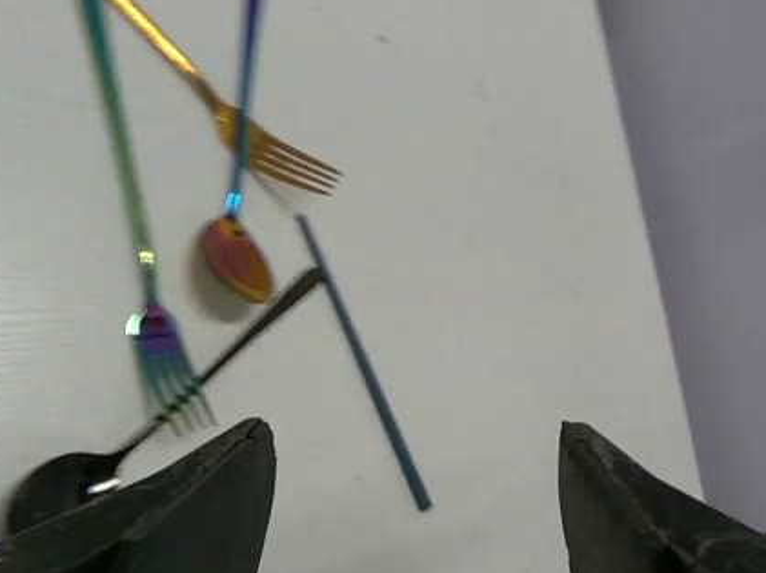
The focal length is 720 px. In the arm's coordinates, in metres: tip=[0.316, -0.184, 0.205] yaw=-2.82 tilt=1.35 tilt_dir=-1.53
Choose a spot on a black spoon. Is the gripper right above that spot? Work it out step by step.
Black spoon: pixel (75, 477)
Where the gripper would land: (34, 507)
Error right in the picture ≈ 0.007 m
Error up in the picture ≈ 0.011 m
Picture right, in the arm's axes = (cos(yaw), sin(yaw)) = (cos(-2.82), sin(-2.82)) = (-0.949, -0.316)
Picture up, in the arm's axes = (-sin(yaw), cos(yaw)) = (0.316, -0.949)
Move = error right * picture right + error up * picture up = 0.007 * (-0.949, -0.316) + 0.011 * (0.316, -0.949) = (-0.003, -0.013) m
Target = tip + move = (0.316, -0.184) + (-0.003, -0.013) = (0.313, -0.197) m
Length of the move = sqrt((-0.003)^2 + (-0.013)^2) = 0.013 m
Lined up (within 0.02 m)? 0.013 < 0.02, so yes
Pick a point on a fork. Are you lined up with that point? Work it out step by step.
Fork: pixel (277, 159)
Where the gripper would land: (34, 507)
Error right in the picture ≈ 0.089 m
Error up in the picture ≈ 0.197 m
Picture right, in the arm's axes = (cos(yaw), sin(yaw)) = (cos(-2.82), sin(-2.82)) = (-0.949, -0.316)
Picture up, in the arm's axes = (-sin(yaw), cos(yaw)) = (0.316, -0.949)
Move = error right * picture right + error up * picture up = 0.089 * (-0.949, -0.316) + 0.197 * (0.316, -0.949) = (-0.022, -0.215) m
Target = tip + move = (0.316, -0.184) + (-0.022, -0.215) = (0.294, -0.399) m
Length of the move = sqrt((-0.022)^2 + (-0.215)^2) = 0.216 m
Lined up (within 0.02 m)? 0.216 >= 0.02, so no
